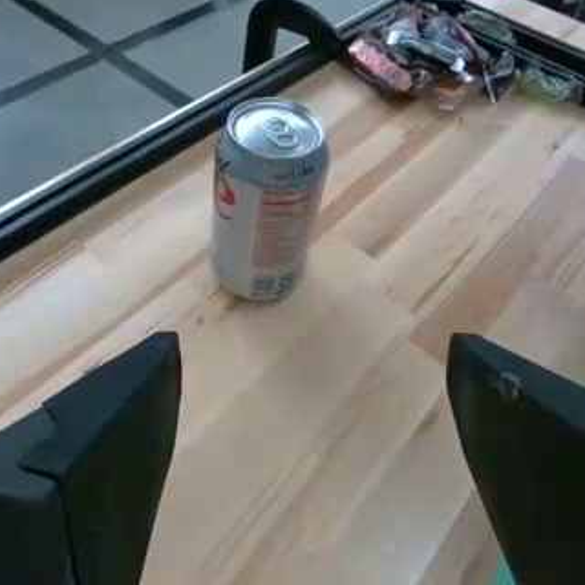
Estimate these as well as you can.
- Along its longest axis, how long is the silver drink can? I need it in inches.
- 5.1 inches.
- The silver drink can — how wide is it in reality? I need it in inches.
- roughly 2.4 inches
